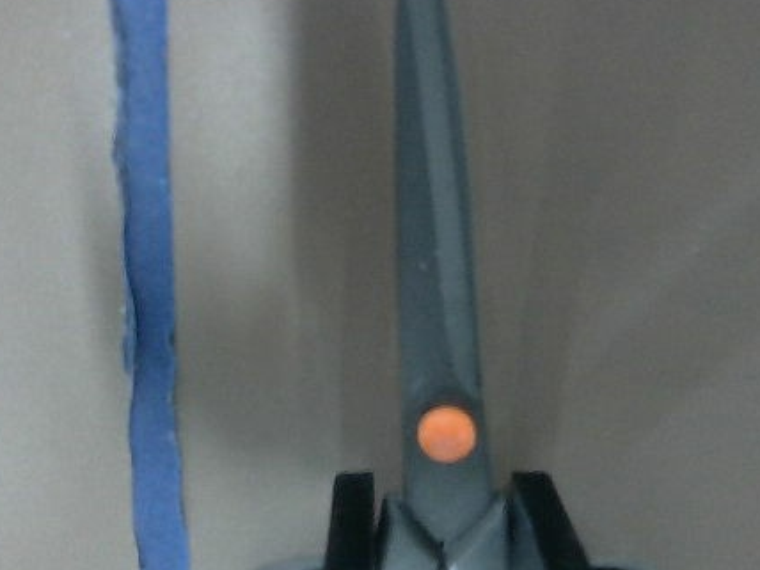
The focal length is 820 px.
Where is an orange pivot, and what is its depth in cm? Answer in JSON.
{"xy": [446, 432], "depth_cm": 14.4}
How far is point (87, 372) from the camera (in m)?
0.152
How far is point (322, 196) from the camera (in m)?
0.141
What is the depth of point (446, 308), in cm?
14.2
